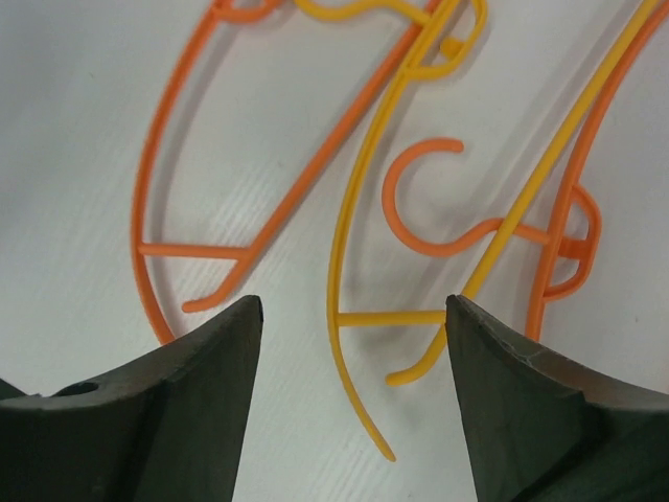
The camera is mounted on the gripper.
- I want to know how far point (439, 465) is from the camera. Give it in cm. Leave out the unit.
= 24.4
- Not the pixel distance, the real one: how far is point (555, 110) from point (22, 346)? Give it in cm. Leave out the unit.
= 32.7
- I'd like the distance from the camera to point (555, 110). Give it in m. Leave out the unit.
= 0.239
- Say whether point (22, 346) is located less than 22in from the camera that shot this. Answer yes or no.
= yes
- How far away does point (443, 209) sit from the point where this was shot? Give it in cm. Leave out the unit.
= 24.4
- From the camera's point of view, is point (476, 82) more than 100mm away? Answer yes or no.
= yes
